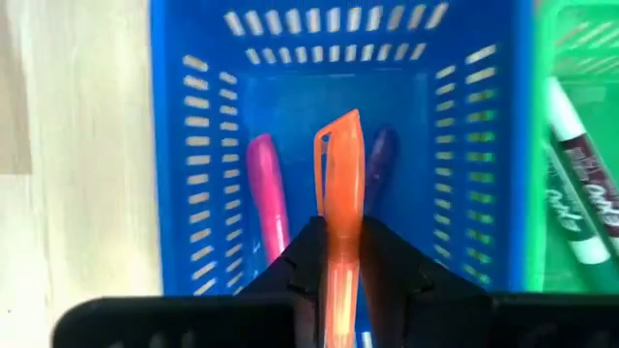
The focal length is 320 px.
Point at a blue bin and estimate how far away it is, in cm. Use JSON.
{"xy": [269, 66], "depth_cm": 14.2}
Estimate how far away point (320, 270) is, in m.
0.070
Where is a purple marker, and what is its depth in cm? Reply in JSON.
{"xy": [383, 154], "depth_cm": 14.3}
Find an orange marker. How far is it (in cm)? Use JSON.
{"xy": [340, 207], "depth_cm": 9.6}
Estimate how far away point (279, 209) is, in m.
0.145
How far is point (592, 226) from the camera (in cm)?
13.3
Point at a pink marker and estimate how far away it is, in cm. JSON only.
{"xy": [263, 165], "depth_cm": 14.4}
